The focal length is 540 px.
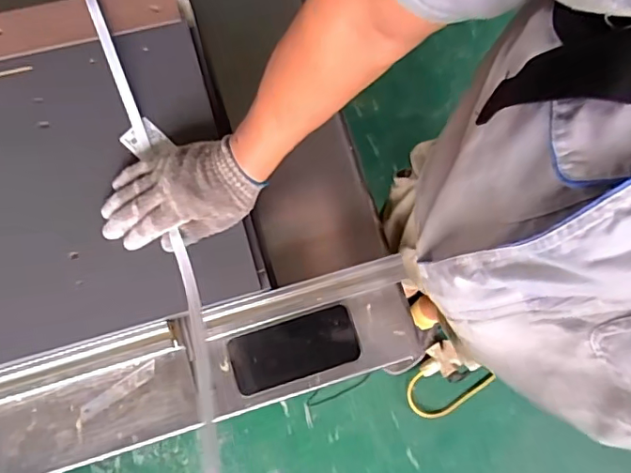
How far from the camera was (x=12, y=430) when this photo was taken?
0.626 meters

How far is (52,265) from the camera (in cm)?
60.0

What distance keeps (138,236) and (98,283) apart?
0.074 m

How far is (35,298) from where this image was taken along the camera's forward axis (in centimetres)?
59.6

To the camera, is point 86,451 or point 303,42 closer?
point 303,42

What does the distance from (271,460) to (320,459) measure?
122 millimetres

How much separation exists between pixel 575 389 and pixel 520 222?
7.47 inches

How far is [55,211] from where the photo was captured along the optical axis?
0.612 meters

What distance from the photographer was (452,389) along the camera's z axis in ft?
4.531

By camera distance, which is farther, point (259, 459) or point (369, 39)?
point (259, 459)

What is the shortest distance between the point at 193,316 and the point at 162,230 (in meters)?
0.104

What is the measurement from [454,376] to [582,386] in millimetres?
1006

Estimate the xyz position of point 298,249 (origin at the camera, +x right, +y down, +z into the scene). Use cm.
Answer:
(-2.2, 1.6, 69.1)

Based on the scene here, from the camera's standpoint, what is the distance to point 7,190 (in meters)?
0.608

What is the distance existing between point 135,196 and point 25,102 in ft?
0.634

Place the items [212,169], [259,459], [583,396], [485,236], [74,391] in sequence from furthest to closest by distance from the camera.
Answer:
[259,459], [74,391], [212,169], [583,396], [485,236]

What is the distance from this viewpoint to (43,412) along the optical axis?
0.633m

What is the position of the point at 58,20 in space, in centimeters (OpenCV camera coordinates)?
(-31.0, -26.1, 65.2)

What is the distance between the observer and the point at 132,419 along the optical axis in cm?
64.0

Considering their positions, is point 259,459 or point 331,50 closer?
point 331,50

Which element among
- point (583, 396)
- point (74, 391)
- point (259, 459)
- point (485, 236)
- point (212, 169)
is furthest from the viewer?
point (259, 459)

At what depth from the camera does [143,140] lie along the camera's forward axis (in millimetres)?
633

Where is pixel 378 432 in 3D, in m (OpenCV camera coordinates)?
(0.161, 0.496, 1.368)
